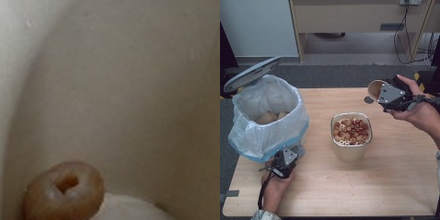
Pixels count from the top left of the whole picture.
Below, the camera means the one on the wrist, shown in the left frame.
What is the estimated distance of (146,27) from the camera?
112 mm

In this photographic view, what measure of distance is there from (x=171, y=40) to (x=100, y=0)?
0.02 m

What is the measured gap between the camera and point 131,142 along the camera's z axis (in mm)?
145

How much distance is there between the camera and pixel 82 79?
0.12 metres

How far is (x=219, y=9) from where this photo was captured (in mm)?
98

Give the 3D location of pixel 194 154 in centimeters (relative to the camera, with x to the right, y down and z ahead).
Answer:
(2.4, 1.3, 13.2)

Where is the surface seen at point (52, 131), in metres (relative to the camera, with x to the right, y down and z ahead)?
(-0.017, 0.007, 0.134)

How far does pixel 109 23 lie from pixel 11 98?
0.099ft

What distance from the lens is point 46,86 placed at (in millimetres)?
119

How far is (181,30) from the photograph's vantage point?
10.8cm

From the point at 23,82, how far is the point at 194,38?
0.137ft

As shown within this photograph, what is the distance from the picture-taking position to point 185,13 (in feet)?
0.34

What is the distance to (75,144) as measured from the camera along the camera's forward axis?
0.14 m
